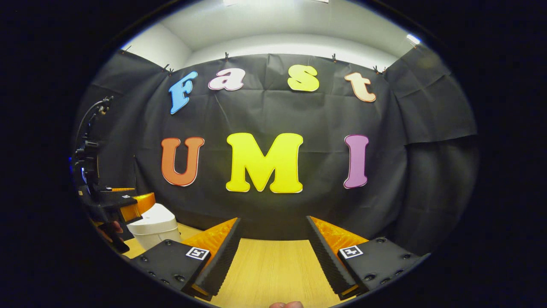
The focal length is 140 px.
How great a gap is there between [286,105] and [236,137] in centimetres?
30.9

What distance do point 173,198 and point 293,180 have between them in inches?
26.31

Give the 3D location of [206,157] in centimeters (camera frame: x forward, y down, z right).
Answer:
(61.0, -0.5, -33.0)

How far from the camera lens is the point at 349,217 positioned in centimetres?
58.5

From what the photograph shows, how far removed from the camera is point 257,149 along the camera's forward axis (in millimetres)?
601

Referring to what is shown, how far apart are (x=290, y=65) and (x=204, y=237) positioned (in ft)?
3.258

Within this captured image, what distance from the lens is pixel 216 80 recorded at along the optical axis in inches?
26.08

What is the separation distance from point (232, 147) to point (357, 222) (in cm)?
80.5

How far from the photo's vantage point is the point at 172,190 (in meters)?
0.587

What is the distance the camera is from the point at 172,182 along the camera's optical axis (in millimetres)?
588

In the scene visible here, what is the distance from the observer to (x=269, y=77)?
2.225 feet

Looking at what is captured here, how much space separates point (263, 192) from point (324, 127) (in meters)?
0.451

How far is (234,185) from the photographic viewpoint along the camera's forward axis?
0.590m

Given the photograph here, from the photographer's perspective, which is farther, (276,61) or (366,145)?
(276,61)

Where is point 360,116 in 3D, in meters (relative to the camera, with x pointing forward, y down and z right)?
(0.632, -0.272, 0.495)

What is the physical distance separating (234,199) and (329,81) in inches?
37.20

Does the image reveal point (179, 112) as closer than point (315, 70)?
Yes

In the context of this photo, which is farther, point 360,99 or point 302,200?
point 360,99

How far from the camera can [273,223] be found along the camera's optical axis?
0.596 meters

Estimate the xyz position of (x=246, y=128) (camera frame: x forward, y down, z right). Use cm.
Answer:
(62.1, -15.6, -12.7)

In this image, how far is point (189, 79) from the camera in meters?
0.661
